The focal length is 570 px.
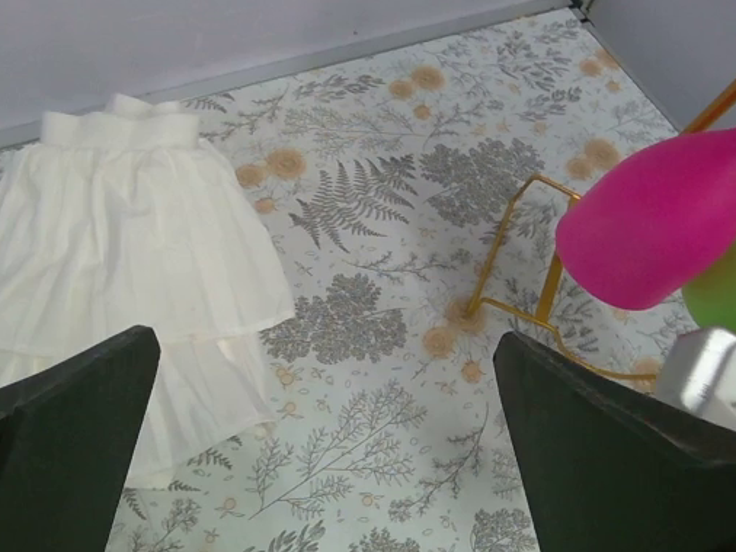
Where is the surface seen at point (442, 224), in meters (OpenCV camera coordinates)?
(0.076, -0.053, 0.582)

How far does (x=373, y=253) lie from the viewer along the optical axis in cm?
55.1

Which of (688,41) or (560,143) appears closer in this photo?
(560,143)

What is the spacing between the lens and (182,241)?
469 mm

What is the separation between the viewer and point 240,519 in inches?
16.73

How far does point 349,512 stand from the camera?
1.451ft

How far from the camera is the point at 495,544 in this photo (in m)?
0.451

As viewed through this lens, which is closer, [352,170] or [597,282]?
[597,282]

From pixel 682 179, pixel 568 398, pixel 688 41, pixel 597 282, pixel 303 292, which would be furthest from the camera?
pixel 688 41

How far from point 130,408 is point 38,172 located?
420 millimetres

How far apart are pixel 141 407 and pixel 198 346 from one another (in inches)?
12.04

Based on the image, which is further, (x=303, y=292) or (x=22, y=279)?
(x=303, y=292)

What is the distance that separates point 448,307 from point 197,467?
0.263 meters

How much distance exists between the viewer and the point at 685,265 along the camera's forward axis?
32.3cm

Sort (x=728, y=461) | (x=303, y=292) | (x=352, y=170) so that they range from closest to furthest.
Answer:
(x=728, y=461)
(x=303, y=292)
(x=352, y=170)

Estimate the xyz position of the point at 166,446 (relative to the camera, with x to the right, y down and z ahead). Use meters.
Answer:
(-0.148, 0.126, 0.406)

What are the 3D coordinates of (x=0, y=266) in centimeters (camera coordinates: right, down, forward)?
(-30.4, -0.8, 44.7)

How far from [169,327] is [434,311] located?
23.9 centimetres

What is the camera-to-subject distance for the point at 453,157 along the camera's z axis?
625mm

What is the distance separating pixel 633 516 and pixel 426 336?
1.437 feet

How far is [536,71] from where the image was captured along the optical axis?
712 mm

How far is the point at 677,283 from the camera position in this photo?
33.9 cm

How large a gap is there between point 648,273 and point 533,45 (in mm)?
502
